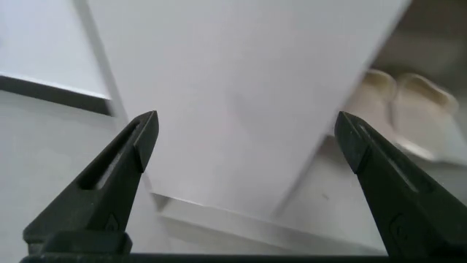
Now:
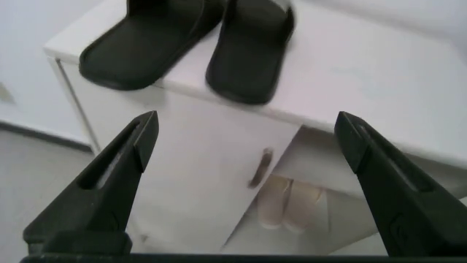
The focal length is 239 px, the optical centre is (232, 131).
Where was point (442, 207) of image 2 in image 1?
on the gripper
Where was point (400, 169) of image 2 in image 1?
on the gripper
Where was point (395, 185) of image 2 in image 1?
on the gripper
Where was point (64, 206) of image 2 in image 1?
on the gripper
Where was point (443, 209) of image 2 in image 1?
on the gripper
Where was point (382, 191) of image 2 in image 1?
on the gripper
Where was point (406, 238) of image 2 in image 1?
on the gripper
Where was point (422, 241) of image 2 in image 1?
on the gripper
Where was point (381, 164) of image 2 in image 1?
on the gripper
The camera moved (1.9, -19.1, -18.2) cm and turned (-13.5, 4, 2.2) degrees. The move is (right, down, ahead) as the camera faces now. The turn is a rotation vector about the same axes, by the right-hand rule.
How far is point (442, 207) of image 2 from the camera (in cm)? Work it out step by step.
Same point in image 1: it moves with the camera, so can't triangulate
Depth ≈ 6.9 cm
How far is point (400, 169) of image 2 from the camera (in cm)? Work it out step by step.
Same point in image 1: it moves with the camera, so can't triangulate
Depth ≈ 8.4 cm
